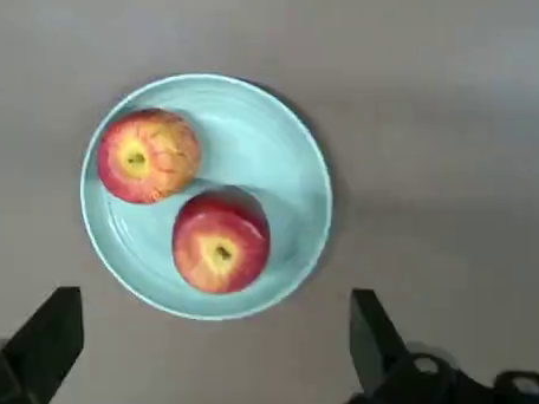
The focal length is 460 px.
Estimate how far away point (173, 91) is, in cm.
36.2
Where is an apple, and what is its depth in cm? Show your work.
Position in the image: (150, 152)
Edge pixels: (100, 179), (193, 132)
Span in pixels = sqrt((193 - 100)**2 + (179 - 132)**2) = 104 px
Actual span ~ 7.6 cm
Distance from the camera = focal length * actual span / span in pixels = 460 * 7.6 / 104 = 33.6 cm
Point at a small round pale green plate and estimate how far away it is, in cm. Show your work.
Position in the image: (258, 147)
Edge pixels: (80, 197), (331, 197)
Span in pixels = 331 - 80 = 251 px
Actual span ~ 20.2 cm
Distance from the camera = focal length * actual span / span in pixels = 460 * 20.2 / 251 = 37.0 cm
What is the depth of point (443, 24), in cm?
34.0
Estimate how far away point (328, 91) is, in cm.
35.9
